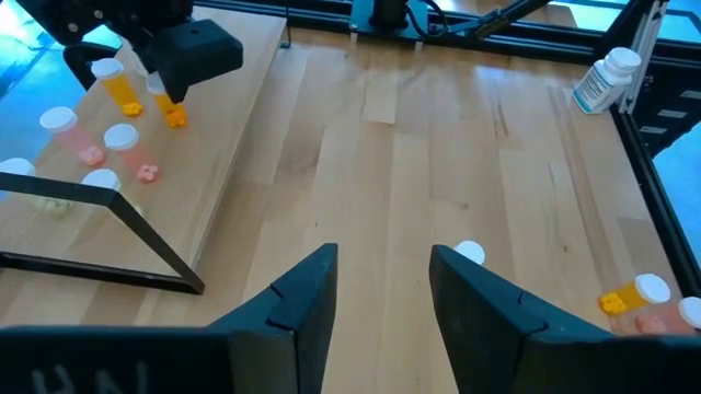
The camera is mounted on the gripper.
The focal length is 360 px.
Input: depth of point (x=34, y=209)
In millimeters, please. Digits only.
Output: 333
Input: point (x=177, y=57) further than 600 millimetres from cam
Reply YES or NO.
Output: NO.
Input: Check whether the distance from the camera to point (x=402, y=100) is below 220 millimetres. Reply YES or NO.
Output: NO.
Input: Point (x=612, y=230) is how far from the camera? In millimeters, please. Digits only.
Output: 427
